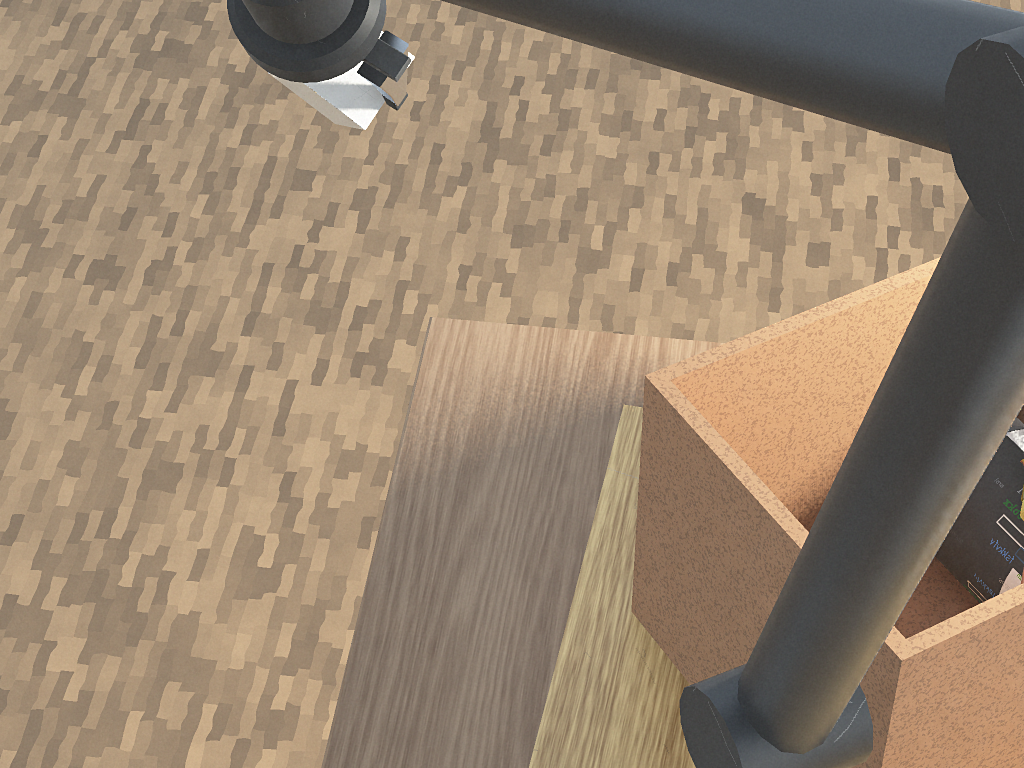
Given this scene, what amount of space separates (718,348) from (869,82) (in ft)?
1.517

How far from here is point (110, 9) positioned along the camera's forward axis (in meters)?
2.751

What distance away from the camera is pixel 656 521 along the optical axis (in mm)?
1090

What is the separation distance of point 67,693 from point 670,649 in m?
0.970

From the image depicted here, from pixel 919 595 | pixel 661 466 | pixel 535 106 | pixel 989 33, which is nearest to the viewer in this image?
pixel 989 33

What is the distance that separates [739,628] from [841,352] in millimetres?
152

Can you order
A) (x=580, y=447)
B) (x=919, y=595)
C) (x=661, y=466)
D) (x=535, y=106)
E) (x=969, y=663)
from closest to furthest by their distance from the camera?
(x=969, y=663)
(x=661, y=466)
(x=919, y=595)
(x=580, y=447)
(x=535, y=106)

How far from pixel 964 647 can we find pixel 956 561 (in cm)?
19.4

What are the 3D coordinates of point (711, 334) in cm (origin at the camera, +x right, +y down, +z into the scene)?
(20.9, -5.2, 231.1)

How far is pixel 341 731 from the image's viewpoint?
3.616 ft

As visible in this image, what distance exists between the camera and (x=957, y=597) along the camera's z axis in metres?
1.162

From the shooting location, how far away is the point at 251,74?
2650mm

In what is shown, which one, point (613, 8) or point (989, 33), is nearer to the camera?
point (989, 33)

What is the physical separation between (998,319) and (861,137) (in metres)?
1.992

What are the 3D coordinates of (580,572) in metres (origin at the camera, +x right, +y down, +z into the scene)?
(0.037, 0.101, 1.179)

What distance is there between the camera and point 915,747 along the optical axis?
971 millimetres

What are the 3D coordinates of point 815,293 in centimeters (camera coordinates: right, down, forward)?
(32.5, -9.7, 235.8)

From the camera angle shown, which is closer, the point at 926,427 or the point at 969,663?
the point at 926,427

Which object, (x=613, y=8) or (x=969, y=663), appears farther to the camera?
(x=969, y=663)

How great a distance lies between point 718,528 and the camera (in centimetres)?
102.9

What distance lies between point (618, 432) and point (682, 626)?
0.179 metres

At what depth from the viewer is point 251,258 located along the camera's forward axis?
2.400 m

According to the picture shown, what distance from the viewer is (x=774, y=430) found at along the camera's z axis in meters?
1.109
